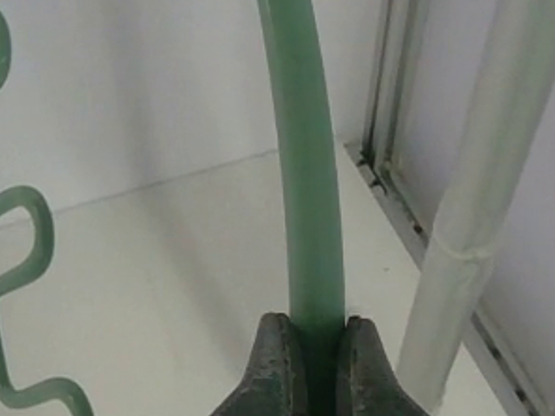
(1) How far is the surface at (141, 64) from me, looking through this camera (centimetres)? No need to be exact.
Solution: 66 cm
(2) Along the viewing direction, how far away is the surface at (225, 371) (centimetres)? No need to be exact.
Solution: 65 cm
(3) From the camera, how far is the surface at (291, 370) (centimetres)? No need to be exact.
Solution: 11 cm
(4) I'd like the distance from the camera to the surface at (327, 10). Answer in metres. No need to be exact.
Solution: 0.69 m
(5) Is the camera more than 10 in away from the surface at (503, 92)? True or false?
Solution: False
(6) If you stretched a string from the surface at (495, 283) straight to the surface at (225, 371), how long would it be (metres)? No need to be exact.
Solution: 0.24 m
